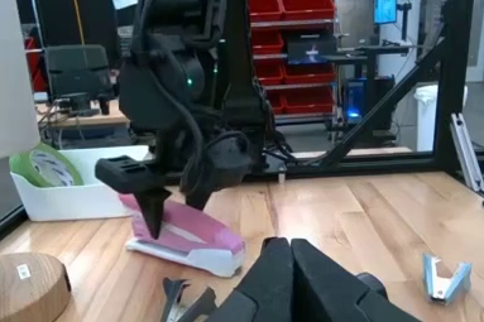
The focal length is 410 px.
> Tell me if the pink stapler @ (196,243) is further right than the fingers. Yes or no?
No.
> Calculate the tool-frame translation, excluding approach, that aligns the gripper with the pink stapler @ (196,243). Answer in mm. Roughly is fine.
77 millimeters to the left, 159 millimeters down.
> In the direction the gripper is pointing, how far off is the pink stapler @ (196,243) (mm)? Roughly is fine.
Approx. 318 millimeters.
